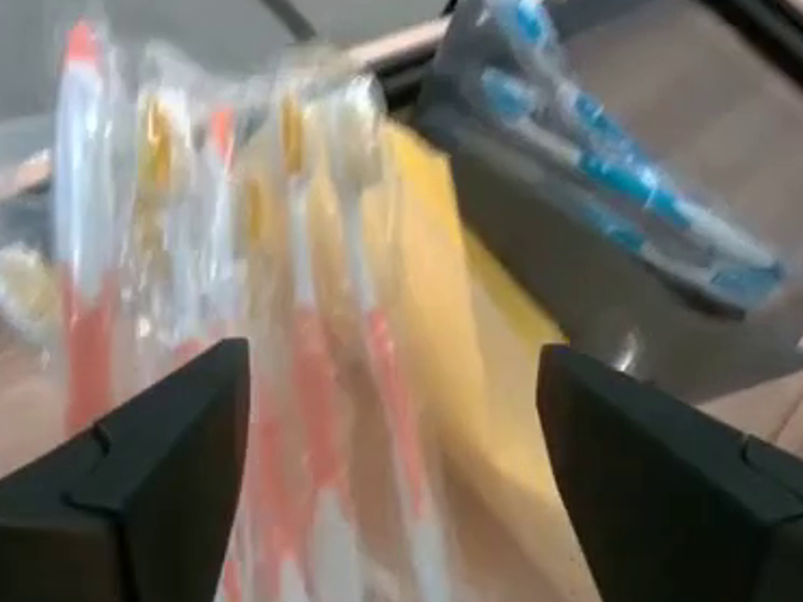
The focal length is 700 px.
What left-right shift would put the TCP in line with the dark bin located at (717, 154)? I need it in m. Right 0.229 metres
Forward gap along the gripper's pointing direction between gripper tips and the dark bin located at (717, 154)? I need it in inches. 13.2 inches
